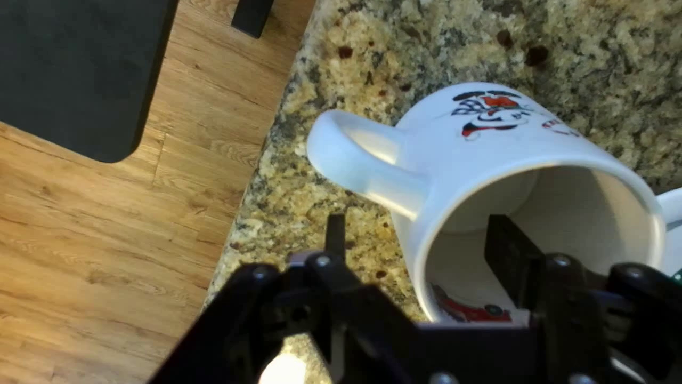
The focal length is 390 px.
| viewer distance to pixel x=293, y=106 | 22.2 cm |
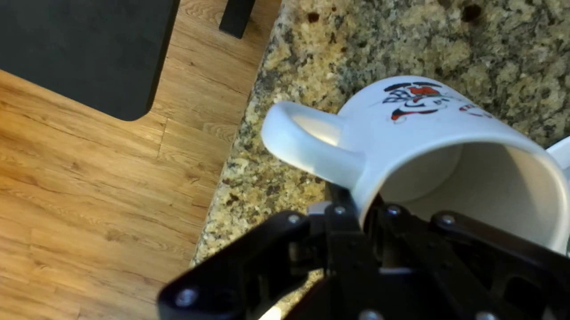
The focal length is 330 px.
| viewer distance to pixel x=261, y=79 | 23.9 cm |
